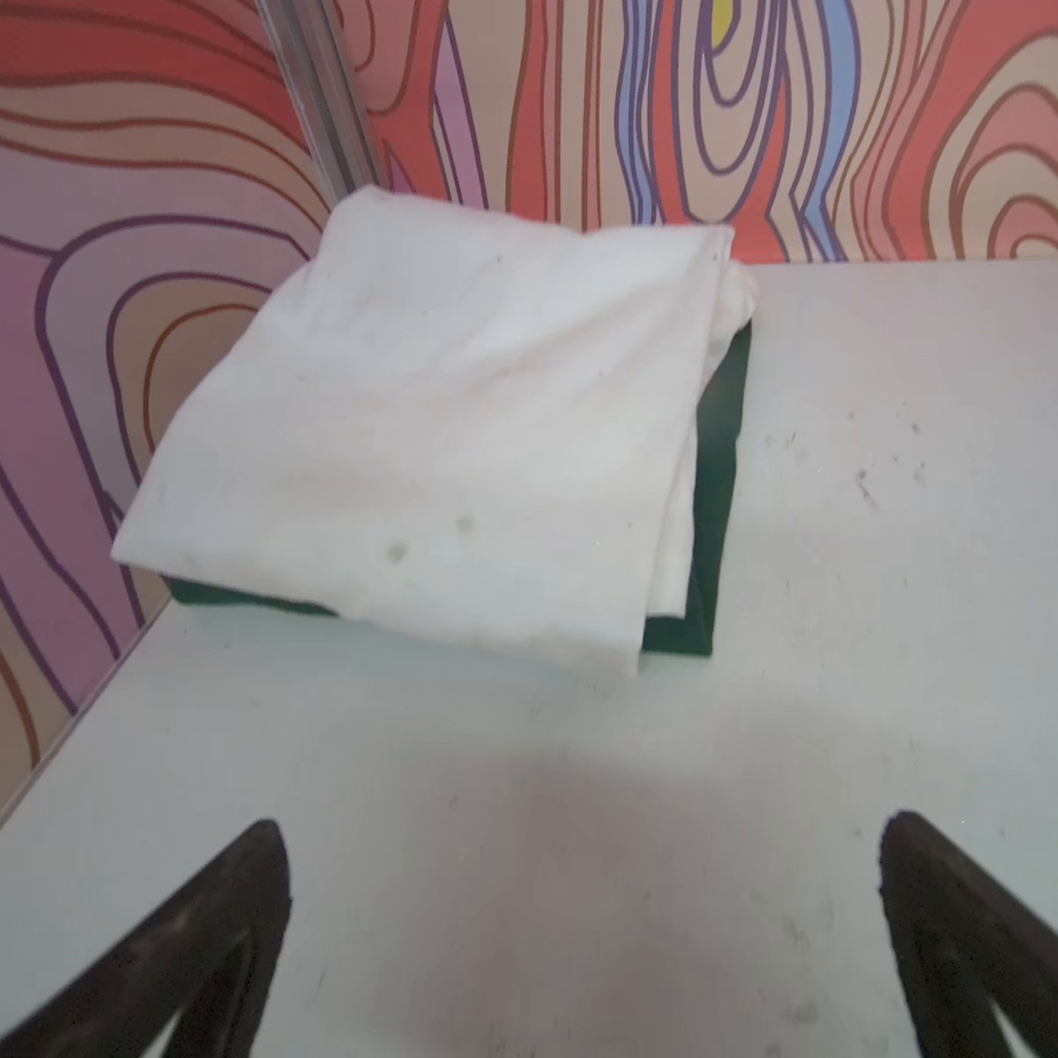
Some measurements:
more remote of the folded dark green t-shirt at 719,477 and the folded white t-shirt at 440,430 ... folded dark green t-shirt
